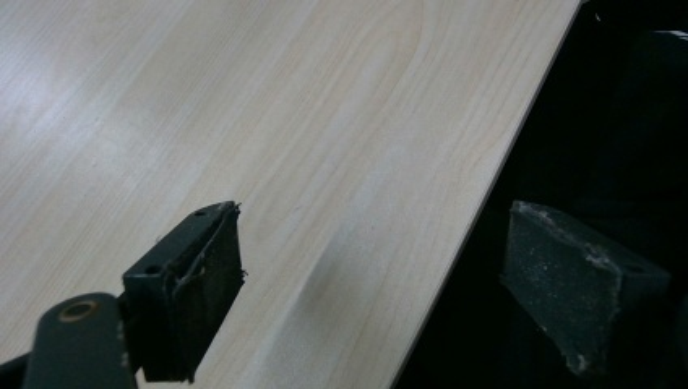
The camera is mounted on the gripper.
How far is the spot at pixel (93,38) from where the picture was taken, in inches? Digits only.
=> 8.7
Kindly provide the distance between the spot at pixel (93,38) and the spot at pixel (589,247). (Unit: inches) Digits only.
=> 11.1
how far between the spot at pixel (265,303) and the spot at pixel (7,159)
(Unit: inches) Digits only.
=> 7.5
How much distance lies between the spot at pixel (416,214) and the spot at pixel (52,274), point to point, in inches? Digits only.
=> 6.5
The spot at pixel (575,93) — depth, in inches? Digits only.
=> 5.0
closer one? the spot at pixel (589,247) / the spot at pixel (7,159)
=> spot at pixel (589,247)
